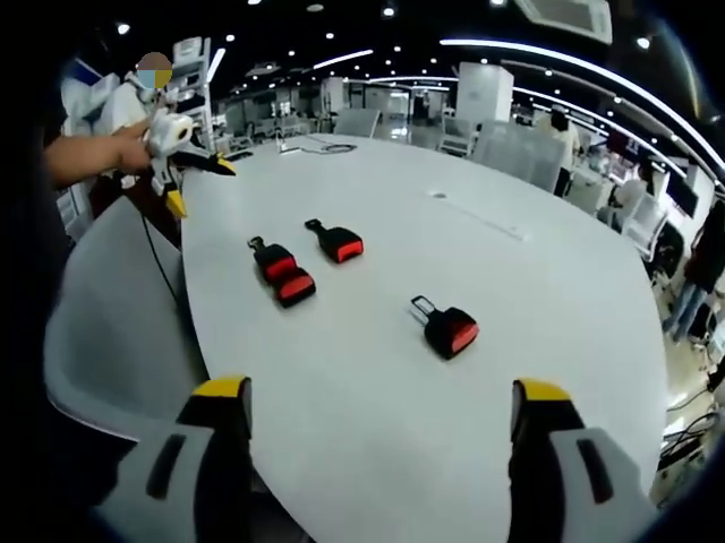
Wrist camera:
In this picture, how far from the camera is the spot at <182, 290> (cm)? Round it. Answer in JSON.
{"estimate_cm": 34}
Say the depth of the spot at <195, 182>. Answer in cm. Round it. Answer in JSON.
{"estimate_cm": 82}
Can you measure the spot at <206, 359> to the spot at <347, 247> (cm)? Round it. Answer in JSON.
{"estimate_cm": 25}
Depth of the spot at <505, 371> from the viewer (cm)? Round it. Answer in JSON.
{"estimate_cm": 23}
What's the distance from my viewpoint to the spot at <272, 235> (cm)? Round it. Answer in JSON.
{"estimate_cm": 43}
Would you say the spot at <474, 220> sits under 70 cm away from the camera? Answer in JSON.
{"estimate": true}
